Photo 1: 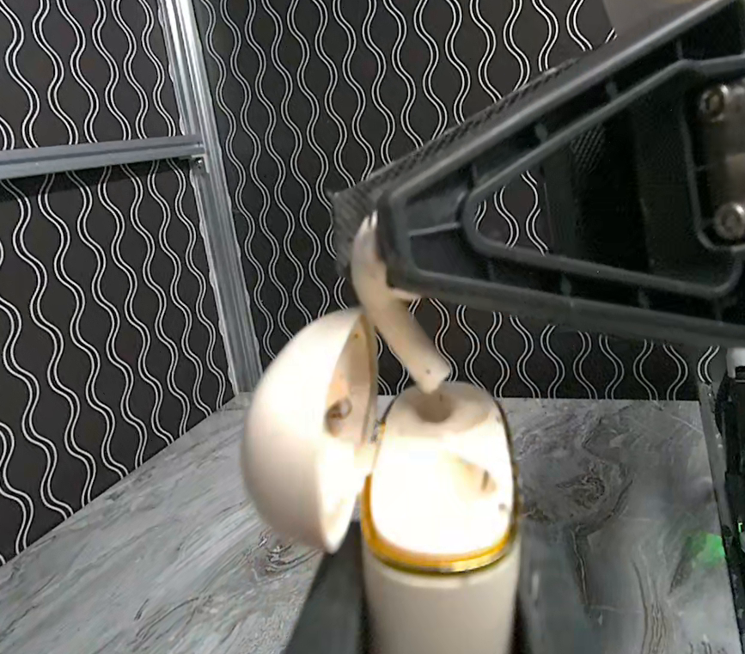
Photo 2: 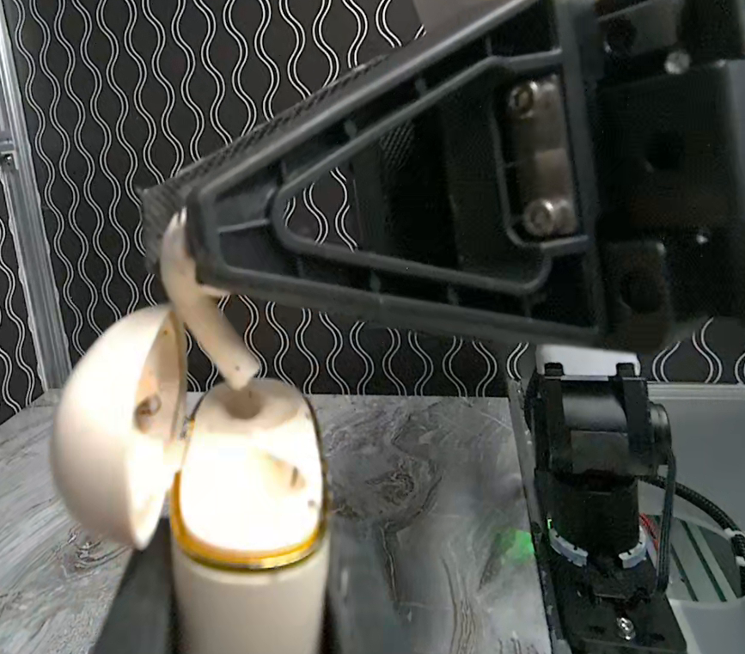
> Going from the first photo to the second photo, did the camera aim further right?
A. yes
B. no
A
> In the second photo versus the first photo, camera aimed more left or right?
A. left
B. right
B
